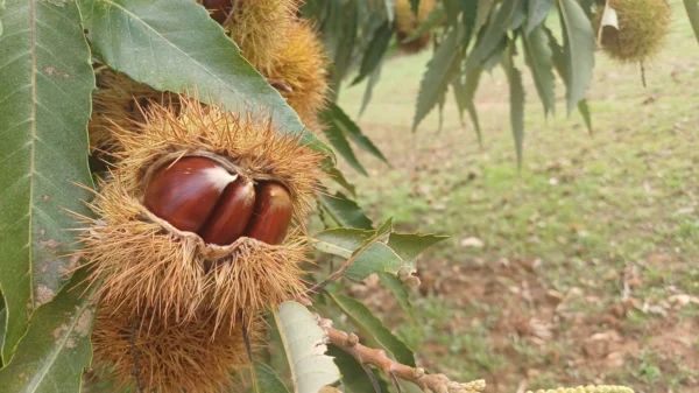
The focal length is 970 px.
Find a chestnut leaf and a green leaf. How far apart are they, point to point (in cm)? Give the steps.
Chestnut leaf: pixel (375, 250), depth ~ 39.2 cm
Green leaf: pixel (516, 107), depth ~ 88.6 cm
Offset across the image ~ 17.5 cm
Depth offset = 88.6 - 39.2 = 49.4 cm
Straight-line distance = sqrt(offset across the image**2 + depth offset**2) = sqrt(17.5**2 + 49.4**2) = 52.4 cm
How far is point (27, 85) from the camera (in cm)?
35.8
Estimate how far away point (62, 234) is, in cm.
35.2
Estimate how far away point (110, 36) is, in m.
0.38
